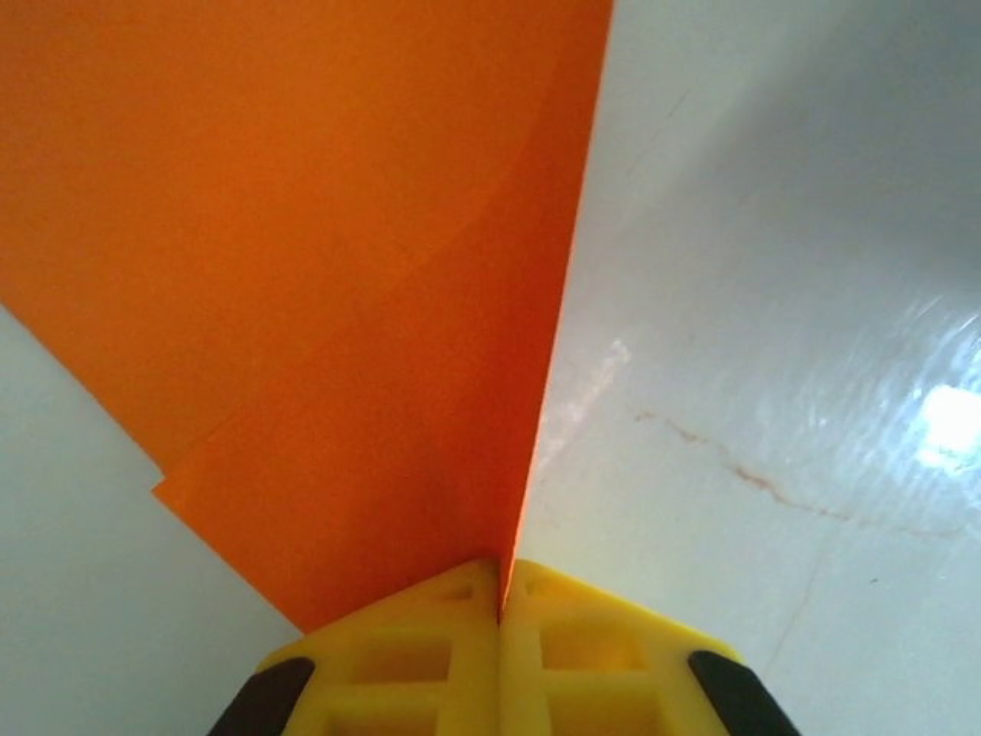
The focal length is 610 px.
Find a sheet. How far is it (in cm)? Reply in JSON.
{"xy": [307, 305], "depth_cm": 8.1}
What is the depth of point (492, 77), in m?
0.087
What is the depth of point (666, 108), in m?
0.099
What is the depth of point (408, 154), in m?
0.084
